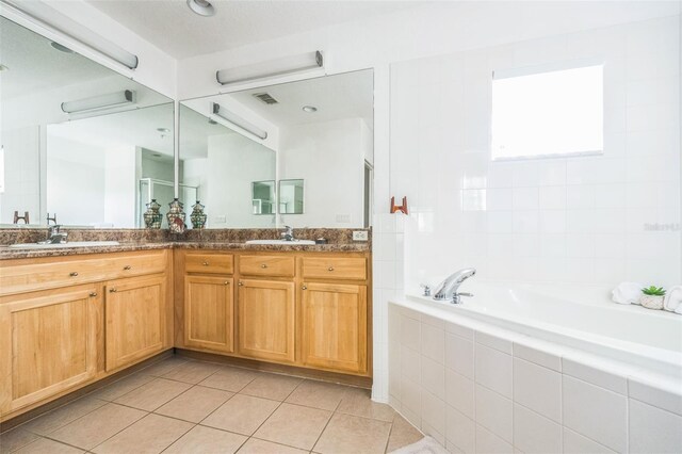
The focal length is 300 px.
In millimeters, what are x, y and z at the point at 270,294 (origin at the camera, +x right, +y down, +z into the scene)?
(-486, 464, 2080)

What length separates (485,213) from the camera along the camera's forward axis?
202 centimetres

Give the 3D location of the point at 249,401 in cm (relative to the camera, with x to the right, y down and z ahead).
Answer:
(-53, 102, 177)

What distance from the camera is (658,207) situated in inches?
67.6

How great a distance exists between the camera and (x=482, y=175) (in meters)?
2.03

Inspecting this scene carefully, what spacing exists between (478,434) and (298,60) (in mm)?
2540

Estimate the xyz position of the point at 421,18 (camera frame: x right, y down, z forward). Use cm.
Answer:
(56, -146, 212)

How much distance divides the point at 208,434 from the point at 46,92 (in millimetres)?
2310

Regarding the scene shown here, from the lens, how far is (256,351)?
6.89 feet

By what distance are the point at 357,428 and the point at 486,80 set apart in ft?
7.35

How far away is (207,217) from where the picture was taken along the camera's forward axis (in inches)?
110

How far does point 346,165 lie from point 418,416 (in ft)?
5.52

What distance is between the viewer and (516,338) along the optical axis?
42.9 inches

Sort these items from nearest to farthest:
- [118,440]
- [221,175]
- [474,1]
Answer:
[118,440] → [474,1] → [221,175]

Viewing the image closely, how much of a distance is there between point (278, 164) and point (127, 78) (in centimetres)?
135

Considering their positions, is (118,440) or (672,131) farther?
(672,131)

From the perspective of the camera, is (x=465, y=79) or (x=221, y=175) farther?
(x=221, y=175)

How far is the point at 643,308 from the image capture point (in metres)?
1.56

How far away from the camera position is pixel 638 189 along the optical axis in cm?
175

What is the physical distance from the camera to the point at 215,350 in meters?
2.21

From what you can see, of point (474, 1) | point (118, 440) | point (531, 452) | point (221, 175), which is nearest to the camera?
point (531, 452)

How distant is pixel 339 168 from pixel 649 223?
193 centimetres

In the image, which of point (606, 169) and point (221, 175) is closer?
point (606, 169)
